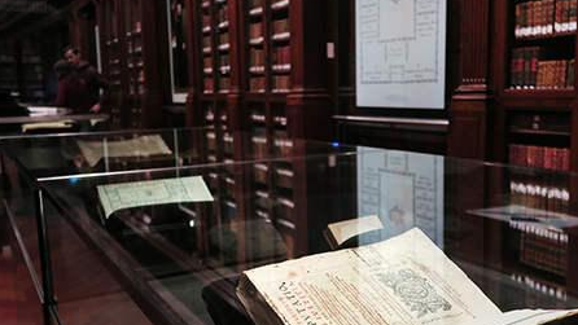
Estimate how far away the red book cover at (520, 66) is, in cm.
371.9
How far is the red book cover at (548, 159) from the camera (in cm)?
366.6
